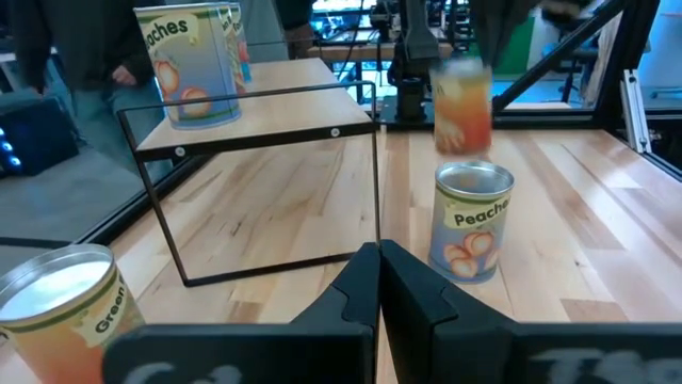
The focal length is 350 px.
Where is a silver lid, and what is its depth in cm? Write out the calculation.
Position in the image: (476, 180)
Edges: (437, 180), (514, 180)
Span in pixels = 514 - 437 = 77 px
Physical span: about 6.4 cm
Distance = focal length * physical span / span in pixels = 350 * 6.4 / 77 = 29.1 cm
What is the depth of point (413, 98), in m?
0.67
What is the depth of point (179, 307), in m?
0.32
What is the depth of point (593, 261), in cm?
34.4
